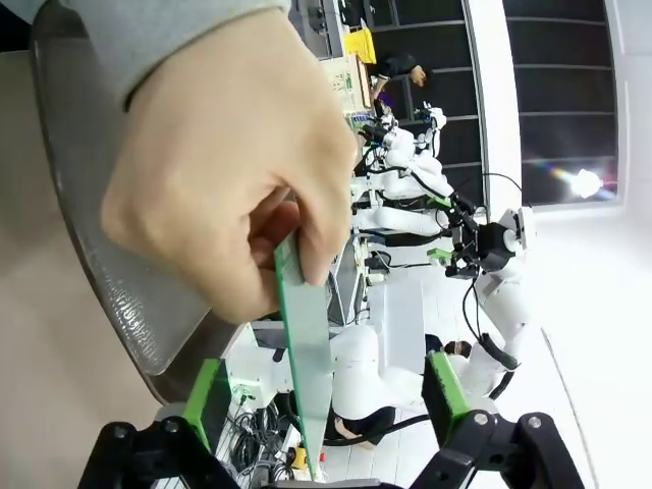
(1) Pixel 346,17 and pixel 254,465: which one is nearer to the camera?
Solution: Pixel 254,465.
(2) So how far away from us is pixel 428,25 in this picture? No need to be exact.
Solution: 427 centimetres.
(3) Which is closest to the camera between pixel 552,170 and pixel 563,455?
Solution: Pixel 563,455.
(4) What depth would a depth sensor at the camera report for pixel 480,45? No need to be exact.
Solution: 410 centimetres.
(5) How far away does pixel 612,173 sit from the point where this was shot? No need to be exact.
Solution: 425 centimetres.
